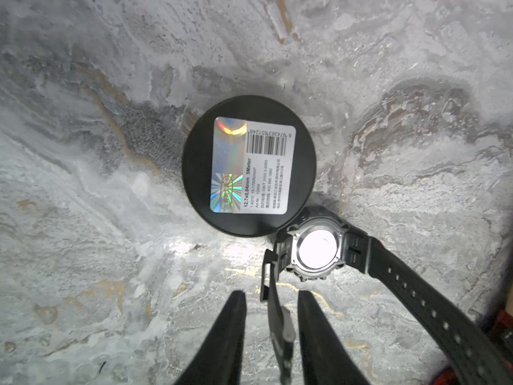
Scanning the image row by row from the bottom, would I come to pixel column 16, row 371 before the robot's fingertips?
Yes.
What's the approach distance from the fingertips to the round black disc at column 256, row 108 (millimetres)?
Depth-wise, along the approach, the round black disc at column 256, row 108 lies in front of the fingers by 67 millimeters.
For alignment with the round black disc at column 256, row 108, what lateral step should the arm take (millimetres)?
For the fingers to line up with the round black disc at column 256, row 108, the hand should shift 9 millimeters left.
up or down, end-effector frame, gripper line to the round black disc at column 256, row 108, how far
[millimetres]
In the end effector frame, the vertical misalignment between the approach axis and the round black disc at column 256, row 108 is 67 millimeters up.
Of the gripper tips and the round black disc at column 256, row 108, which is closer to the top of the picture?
The round black disc at column 256, row 108 is nearer the top of the picture than the gripper tips.
